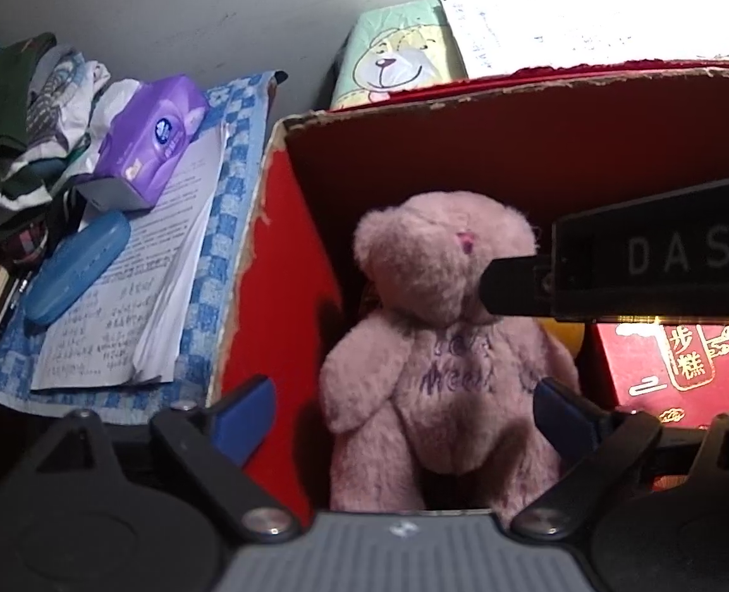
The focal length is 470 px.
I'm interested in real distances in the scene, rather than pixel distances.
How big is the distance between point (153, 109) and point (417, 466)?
0.437m

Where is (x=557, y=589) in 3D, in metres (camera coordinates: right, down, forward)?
(0.022, 0.036, 0.046)

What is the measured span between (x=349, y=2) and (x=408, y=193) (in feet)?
1.388

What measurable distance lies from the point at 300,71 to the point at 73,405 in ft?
1.632

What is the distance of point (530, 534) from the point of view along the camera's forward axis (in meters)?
0.058

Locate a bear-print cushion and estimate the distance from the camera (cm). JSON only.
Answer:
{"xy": [392, 56], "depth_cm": 42.3}

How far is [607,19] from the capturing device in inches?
13.45

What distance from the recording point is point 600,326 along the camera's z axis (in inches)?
7.36

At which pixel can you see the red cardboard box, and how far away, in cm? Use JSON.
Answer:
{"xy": [260, 291], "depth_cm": 16.4}

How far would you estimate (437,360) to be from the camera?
6.28 inches

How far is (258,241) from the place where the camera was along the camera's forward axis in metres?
0.166

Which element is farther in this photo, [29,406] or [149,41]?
[149,41]

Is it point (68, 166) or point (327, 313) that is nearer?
point (327, 313)

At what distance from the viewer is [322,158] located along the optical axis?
198 mm

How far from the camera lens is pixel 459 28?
39.2 centimetres

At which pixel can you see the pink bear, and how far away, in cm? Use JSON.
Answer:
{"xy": [443, 348], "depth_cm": 16.0}

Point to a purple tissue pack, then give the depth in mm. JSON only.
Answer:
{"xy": [149, 143], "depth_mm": 420}

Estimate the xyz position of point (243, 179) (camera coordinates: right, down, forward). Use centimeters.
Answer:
(-11.3, -10.6, 41.7)

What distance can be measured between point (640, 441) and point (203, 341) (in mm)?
312

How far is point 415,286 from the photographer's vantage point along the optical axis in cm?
15.7

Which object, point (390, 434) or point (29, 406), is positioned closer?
point (390, 434)
